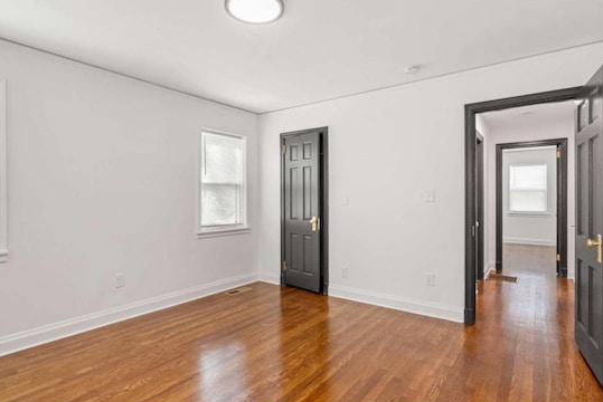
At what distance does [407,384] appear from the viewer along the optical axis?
2.38 metres

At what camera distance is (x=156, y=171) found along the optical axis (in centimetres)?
389

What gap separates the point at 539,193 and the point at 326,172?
25.2 feet

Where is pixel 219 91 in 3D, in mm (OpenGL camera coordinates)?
(-987, 1322, -4165)

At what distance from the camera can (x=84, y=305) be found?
10.7 feet

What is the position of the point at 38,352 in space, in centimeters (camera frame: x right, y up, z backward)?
(-217, -125, -277)

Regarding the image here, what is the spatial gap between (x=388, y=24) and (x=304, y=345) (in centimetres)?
264

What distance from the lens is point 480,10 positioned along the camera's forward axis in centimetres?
246

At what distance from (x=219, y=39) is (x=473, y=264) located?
3176 millimetres

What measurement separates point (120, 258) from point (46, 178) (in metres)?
1.04

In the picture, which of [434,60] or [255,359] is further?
[434,60]

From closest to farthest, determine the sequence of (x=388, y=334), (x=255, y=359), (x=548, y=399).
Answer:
(x=548, y=399)
(x=255, y=359)
(x=388, y=334)

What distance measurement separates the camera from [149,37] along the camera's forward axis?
9.06 feet

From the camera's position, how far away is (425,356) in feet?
9.20

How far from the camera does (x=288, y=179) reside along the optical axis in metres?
4.97

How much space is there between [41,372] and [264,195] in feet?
11.1

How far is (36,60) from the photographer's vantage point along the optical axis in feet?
9.61

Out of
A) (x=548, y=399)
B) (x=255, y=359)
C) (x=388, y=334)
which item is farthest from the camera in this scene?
(x=388, y=334)

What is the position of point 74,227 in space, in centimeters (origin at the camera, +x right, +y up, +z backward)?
(-213, -25, -319)

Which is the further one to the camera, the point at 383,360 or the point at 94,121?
the point at 94,121

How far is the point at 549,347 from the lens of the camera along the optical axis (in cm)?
302

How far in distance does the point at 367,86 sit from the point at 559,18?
6.02 ft
